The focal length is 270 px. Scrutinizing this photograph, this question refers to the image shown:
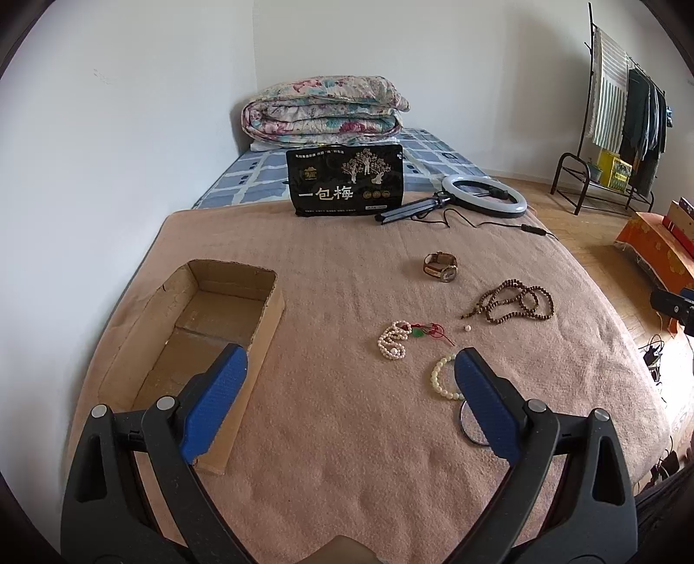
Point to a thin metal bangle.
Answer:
(471, 427)

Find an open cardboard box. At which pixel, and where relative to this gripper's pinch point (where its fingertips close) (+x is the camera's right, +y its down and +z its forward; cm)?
(191, 334), offset (-22.0, 5.1, 19.4)

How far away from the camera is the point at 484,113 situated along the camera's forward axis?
141.7 centimetres

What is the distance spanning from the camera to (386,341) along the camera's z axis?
0.329m

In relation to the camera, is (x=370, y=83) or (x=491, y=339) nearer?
(x=491, y=339)

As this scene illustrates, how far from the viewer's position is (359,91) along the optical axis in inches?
36.91

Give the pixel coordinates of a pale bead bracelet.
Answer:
(443,382)

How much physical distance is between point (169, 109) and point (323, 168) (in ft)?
1.651

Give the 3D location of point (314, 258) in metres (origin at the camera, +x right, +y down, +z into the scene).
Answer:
(-0.058, -0.026, 0.461)

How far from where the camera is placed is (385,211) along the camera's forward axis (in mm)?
566

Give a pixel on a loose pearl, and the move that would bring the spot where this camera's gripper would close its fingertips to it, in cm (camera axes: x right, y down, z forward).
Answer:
[467, 329], offset (16.3, 4.0, 20.2)

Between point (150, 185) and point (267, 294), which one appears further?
point (150, 185)

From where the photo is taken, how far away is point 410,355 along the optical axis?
31.3 centimetres

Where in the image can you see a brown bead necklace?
(514, 302)

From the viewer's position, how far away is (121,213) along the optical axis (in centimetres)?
39.5

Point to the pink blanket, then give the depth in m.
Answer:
(338,434), 0.242 m

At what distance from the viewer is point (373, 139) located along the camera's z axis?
3.674 feet

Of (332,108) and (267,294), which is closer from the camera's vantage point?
(267,294)

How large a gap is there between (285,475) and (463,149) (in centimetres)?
196.0

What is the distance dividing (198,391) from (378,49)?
1.757 metres

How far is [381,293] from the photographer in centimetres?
39.4

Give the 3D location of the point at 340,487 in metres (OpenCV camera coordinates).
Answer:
(-0.007, 0.206, 0.197)

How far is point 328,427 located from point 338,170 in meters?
0.457
